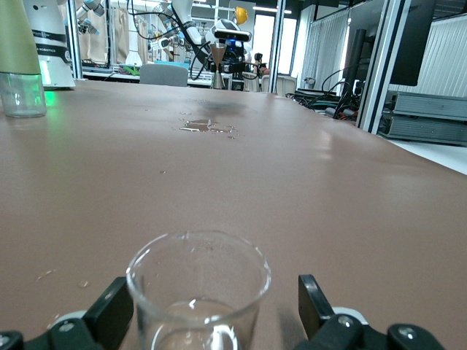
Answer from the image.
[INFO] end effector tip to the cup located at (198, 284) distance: 1.9 centimetres.
